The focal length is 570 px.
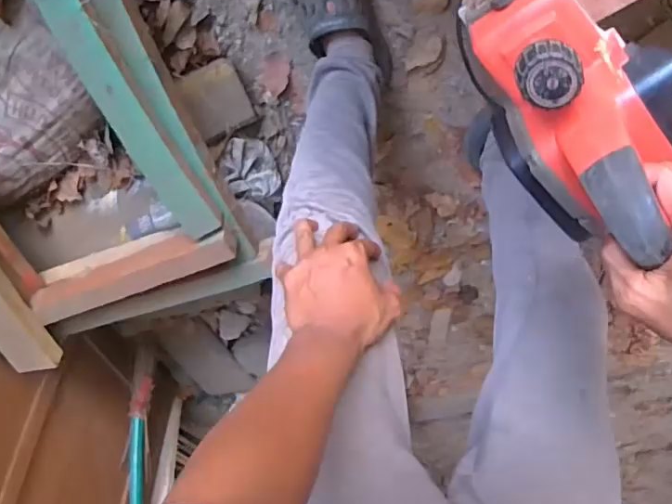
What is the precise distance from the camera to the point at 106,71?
664 mm

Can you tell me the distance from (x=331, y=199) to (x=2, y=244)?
683mm

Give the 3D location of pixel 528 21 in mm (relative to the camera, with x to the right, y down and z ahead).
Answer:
(119, -145, 324)

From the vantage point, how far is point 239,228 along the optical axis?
0.890m

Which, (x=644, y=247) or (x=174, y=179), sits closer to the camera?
(x=644, y=247)

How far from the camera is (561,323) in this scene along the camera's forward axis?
55.0 cm

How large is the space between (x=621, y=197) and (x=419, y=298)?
3.342ft

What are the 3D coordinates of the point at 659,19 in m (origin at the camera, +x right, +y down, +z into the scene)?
(0.484, -0.353, 0.713)

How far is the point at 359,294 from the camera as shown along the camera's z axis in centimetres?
51.1

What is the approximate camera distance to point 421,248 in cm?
117.5

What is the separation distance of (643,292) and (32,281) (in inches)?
41.51

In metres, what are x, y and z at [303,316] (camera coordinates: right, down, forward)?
(-0.030, 0.057, 0.512)

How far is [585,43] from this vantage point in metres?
0.325

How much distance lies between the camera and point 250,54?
0.901 metres

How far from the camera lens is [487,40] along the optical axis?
1.140 ft

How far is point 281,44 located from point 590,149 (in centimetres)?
68.6

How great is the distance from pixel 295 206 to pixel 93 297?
1.579 feet

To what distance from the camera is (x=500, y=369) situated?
1.941ft

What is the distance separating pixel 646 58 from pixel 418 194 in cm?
76.8
